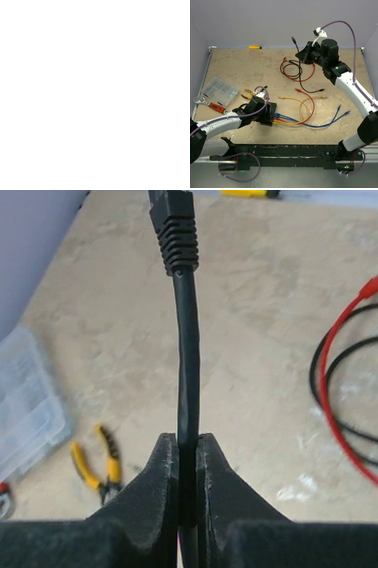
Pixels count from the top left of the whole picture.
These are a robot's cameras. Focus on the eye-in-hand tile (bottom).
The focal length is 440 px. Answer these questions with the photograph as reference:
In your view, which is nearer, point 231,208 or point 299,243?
point 299,243

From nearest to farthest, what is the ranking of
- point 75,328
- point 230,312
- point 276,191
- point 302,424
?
point 302,424, point 230,312, point 276,191, point 75,328

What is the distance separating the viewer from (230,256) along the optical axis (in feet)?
1.877

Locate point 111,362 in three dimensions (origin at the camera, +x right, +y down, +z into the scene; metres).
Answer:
(-0.107, -0.022, 0.605)

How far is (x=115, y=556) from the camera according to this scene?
1.25 inches

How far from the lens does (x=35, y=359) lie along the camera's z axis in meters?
0.627

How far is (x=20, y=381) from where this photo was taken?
0.627 metres

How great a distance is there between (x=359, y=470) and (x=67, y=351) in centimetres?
44.4

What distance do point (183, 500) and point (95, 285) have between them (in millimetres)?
634

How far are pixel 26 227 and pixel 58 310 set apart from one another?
17.6 cm

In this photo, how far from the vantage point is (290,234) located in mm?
540

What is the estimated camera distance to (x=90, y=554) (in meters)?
0.032

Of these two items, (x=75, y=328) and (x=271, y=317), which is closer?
(x=271, y=317)

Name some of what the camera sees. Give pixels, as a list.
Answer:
- black cable (187, 349)

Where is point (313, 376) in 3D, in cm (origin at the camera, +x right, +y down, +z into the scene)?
(12.9, -0.2, 45.4)

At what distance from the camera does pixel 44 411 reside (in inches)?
22.99

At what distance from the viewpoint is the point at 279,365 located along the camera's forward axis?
482 millimetres

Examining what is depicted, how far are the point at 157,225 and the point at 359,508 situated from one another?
13.67 inches
